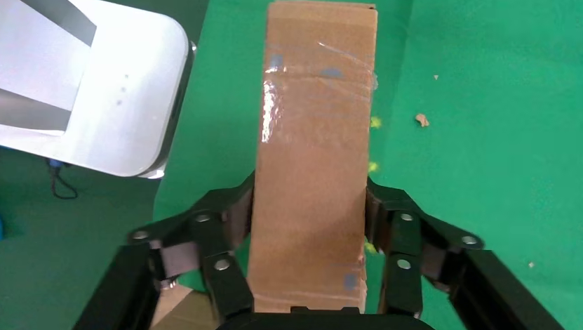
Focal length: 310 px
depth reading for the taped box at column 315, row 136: 13.9 centimetres
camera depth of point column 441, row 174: 36.9 centimetres
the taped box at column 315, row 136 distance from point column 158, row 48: 73.5 centimetres
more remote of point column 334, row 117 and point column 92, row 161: point column 92, row 161
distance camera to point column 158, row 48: 73.7 centimetres
